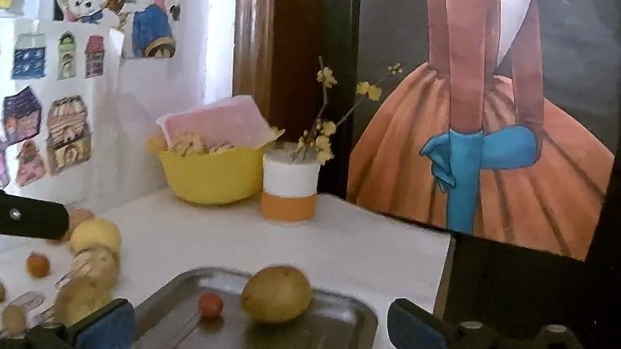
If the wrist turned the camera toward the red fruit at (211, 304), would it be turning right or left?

left

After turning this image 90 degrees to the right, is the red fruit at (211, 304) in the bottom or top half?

top

